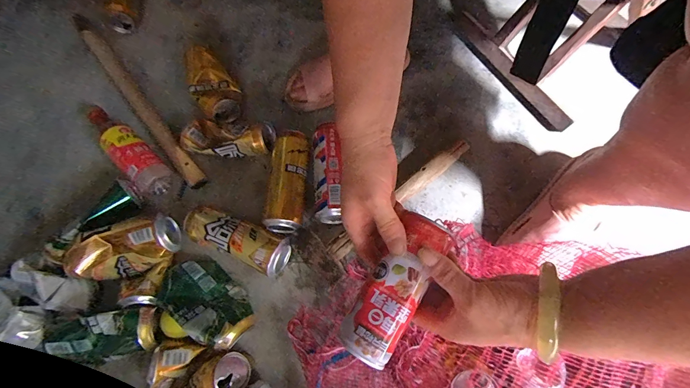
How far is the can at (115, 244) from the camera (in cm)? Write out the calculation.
Opposite edges: (64, 269), (180, 231)
Real span ≈ 18.7 cm
Span in pixels = sqrt((180 - 64)^2 + (269 - 231)^2) = 122 px
Focal length ≈ 330 px
Depth = focal length * real span / span in pixels = 330 * 18.7 / 122 = 50.6 cm
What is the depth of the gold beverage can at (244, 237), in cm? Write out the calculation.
Opposite edges: (186, 215), (288, 262)
Real span ≈ 17.7 cm
Span in pixels = sqrt((288 - 186)^2 + (262 - 215)^2) = 112 px
Depth = focal length * real span / span in pixels = 330 * 17.7 / 112 = 52.2 cm
